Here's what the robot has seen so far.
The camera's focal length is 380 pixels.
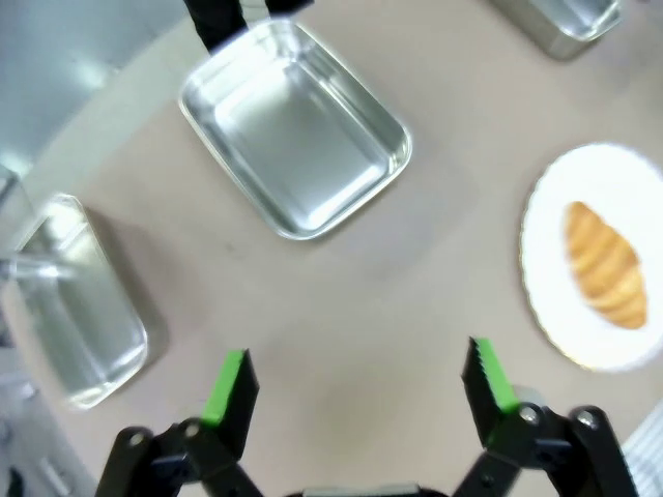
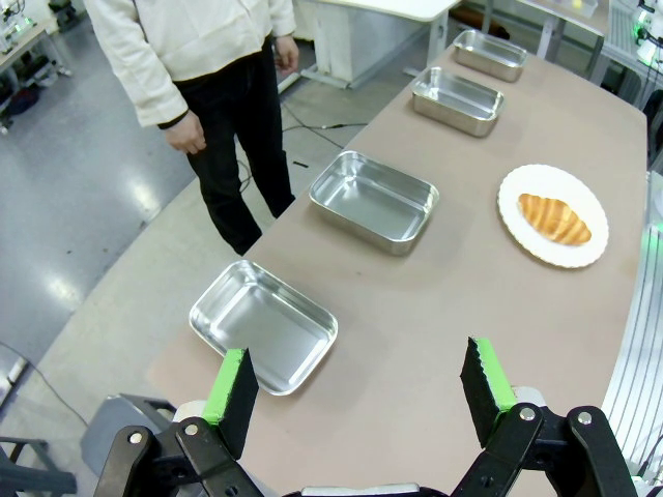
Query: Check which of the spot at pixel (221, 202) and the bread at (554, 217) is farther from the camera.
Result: the spot at pixel (221, 202)
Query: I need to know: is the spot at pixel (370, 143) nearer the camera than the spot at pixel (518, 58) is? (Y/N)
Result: Y
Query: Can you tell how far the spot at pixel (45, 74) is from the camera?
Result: 114 inches
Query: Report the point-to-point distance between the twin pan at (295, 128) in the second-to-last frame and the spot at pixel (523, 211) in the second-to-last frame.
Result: 9 inches
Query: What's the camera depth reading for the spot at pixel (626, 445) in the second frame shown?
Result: 19 inches
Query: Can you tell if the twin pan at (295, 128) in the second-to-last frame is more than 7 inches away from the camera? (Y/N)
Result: Y
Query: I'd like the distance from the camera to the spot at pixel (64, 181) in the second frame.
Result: 82 inches
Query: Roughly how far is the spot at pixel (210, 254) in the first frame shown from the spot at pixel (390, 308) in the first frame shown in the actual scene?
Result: 7 inches
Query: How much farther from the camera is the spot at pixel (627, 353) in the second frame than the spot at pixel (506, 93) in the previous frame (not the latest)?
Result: 10 inches
